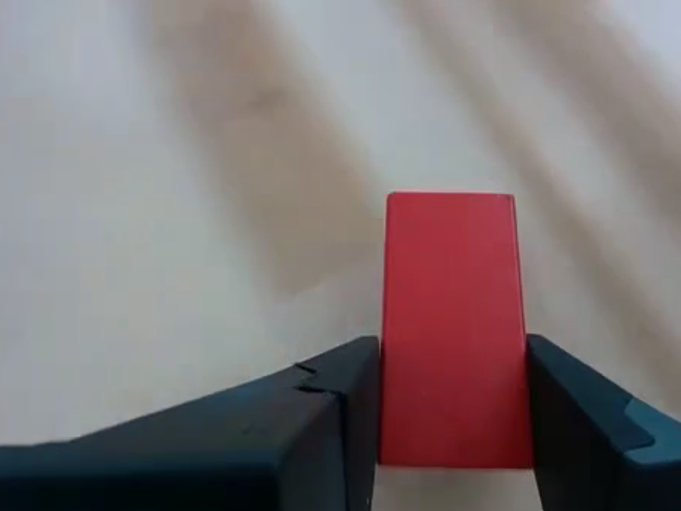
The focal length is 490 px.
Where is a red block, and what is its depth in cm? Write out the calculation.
Pixel: (454, 369)
Edge pixels: (456, 194), (456, 467)
Size in pixels = 467 − 194 = 273 px
Actual size ≈ 5.7 cm
Distance = focal length × actual size / size in pixels = 490 × 5.7 / 273 = 10.2 cm
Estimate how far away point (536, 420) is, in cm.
8.9
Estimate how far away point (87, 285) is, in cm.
13.8
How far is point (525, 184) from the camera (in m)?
0.135
